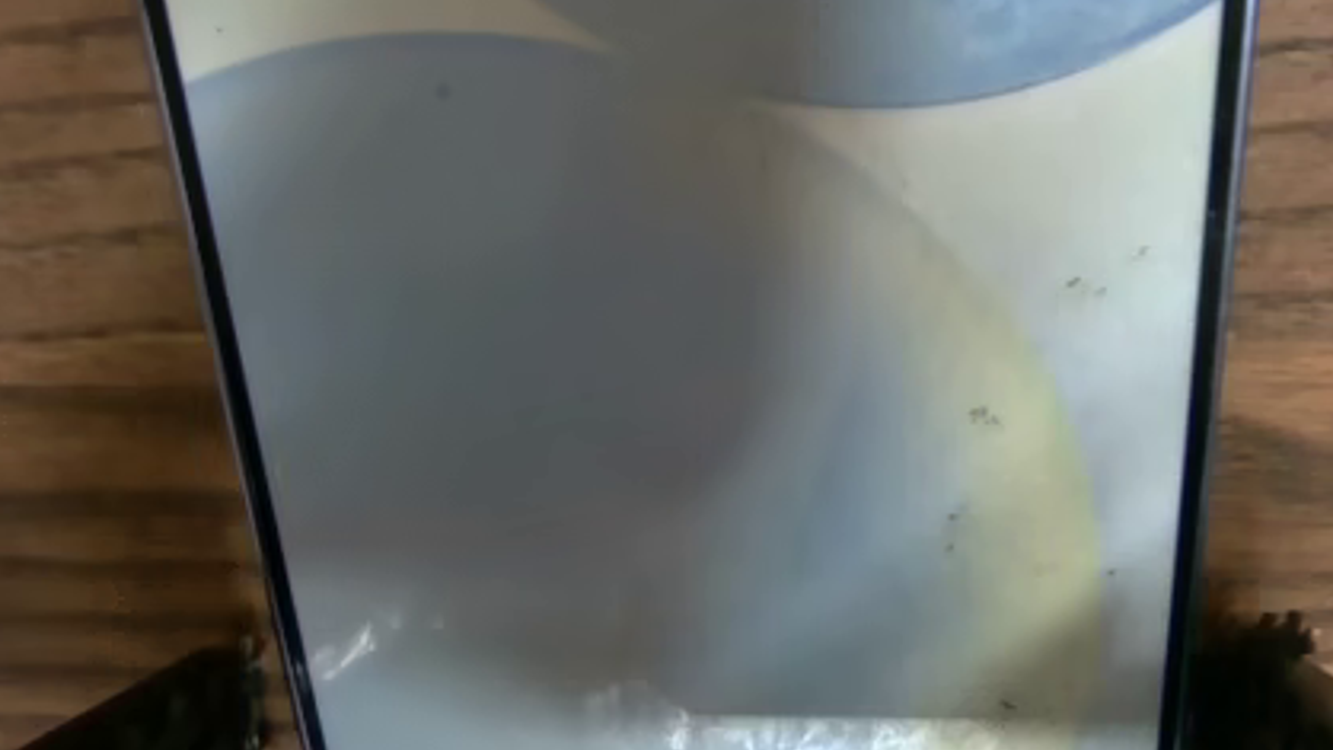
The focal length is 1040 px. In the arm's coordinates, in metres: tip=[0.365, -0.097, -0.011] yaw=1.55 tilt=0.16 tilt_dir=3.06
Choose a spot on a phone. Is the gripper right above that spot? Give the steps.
Phone: at (703, 68)
Where the gripper would land: (690, 704)
Error right in the image ≈ 0.001 m
Error up in the image ≈ 0.056 m
Image right, in the arm's axes = (cos(yaw), sin(yaw)) = (cos(1.55), sin(1.55)) = (0.021, 1.000)
Image up, in the arm's axes = (-sin(yaw), cos(yaw)) = (-1.000, 0.021)
Move = error right · image right + error up · image up = 0.001 · (0.021, 1.000) + 0.056 · (-1.000, 0.021) = (-0.056, 0.002) m
Goal = tip + move = (0.365, -0.097) + (-0.056, 0.002) = (0.309, -0.095) m
Distance to move = √((-0.056)² + 0.002²) = 0.056 m
Lined up (within 0.02 m)? 0.056 ≥ 0.02, so no
